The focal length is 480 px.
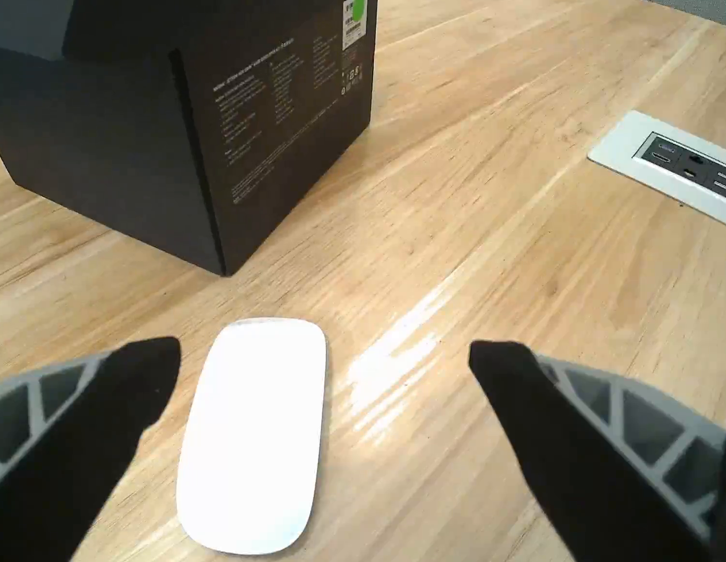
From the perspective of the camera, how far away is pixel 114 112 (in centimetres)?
21.3

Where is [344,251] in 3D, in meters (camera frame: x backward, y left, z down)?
(-0.295, 0.011, -0.018)

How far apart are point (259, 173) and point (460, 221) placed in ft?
0.46

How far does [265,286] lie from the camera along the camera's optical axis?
0.28 meters

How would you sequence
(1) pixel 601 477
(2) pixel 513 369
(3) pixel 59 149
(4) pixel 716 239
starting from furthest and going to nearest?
(4) pixel 716 239 → (3) pixel 59 149 → (2) pixel 513 369 → (1) pixel 601 477

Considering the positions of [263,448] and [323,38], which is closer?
[263,448]

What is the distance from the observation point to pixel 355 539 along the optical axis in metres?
0.19

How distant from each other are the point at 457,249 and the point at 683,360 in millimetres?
139

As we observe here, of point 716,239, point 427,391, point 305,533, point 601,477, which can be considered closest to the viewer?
point 601,477

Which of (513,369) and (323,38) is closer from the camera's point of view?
(513,369)

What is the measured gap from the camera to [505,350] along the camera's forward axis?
10.7cm

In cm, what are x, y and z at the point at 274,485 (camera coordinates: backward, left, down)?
(-19.0, 3.5, 8.2)

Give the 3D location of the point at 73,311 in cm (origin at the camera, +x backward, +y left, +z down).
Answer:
(-25.5, 16.6, 2.1)

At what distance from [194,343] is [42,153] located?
0.560ft

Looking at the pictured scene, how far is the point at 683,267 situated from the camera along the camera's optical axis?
296 millimetres

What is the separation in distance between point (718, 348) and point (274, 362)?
0.24 metres

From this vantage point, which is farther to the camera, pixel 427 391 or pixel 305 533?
pixel 427 391

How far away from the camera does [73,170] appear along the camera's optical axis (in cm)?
27.1

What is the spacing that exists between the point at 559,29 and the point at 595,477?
0.67 m

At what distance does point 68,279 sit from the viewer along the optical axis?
27.1 cm

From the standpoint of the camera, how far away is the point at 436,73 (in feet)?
1.57

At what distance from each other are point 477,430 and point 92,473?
0.18 m

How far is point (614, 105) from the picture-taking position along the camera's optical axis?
1.444 ft
